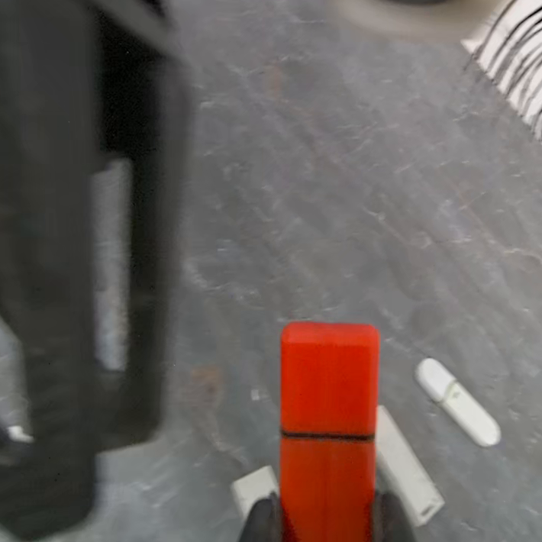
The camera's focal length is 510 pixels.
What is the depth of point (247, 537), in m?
0.078
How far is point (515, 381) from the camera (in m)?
0.346
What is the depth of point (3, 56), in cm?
6.1
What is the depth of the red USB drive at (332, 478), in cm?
8.7
